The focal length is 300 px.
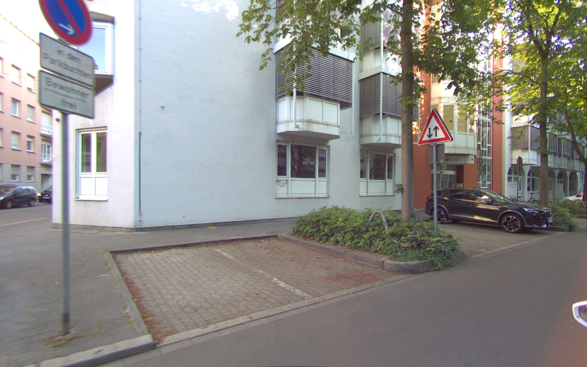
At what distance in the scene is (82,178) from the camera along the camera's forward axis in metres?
9.36

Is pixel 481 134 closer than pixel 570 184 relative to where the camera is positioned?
Yes

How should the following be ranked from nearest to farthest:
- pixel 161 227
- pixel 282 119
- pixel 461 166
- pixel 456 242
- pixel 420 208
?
pixel 456 242
pixel 161 227
pixel 282 119
pixel 420 208
pixel 461 166

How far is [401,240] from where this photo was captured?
6360mm

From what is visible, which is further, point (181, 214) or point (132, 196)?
point (181, 214)

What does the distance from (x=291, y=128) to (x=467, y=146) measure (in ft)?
42.6

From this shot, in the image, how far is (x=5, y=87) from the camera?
81.7 ft

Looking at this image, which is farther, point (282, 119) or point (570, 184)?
point (570, 184)

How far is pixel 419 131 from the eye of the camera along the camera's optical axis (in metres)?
7.01

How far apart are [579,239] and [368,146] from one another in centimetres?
826

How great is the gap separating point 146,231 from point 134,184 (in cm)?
133

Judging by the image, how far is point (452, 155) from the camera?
1879 cm

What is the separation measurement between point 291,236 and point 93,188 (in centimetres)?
629

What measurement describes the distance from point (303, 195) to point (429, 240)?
6.67m

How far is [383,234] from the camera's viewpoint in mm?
6424

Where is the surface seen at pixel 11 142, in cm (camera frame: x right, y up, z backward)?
(-2443, 353, -2589)

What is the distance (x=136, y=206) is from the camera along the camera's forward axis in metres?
8.66

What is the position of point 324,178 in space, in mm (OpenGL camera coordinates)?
(1239, 320, -13050)

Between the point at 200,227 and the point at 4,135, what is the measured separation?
26.4 meters

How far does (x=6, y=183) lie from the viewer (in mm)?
25061

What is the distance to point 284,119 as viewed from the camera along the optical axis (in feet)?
35.8

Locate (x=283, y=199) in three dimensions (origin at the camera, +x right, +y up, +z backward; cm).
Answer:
(-48, -53, -1170)

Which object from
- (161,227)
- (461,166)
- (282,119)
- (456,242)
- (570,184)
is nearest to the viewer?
(456,242)
